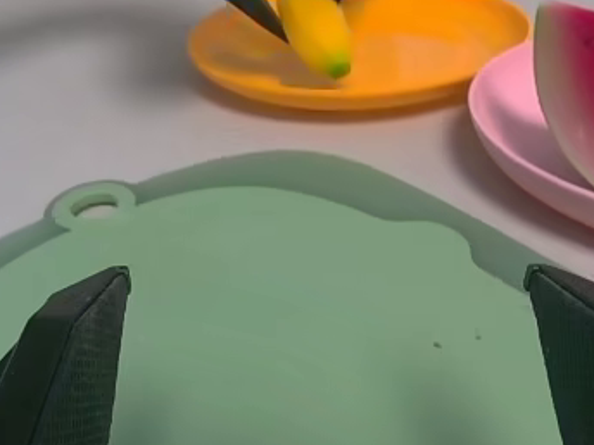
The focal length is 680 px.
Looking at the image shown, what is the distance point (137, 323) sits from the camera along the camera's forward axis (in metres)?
0.216

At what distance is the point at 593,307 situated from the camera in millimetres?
104

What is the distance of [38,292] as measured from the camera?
9.03 inches

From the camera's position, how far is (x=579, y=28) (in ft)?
0.820

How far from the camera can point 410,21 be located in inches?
17.47

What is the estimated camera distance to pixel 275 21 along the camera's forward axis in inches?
14.93

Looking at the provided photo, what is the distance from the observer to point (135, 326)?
0.703 feet

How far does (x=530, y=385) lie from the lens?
0.606ft

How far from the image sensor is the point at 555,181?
0.235m
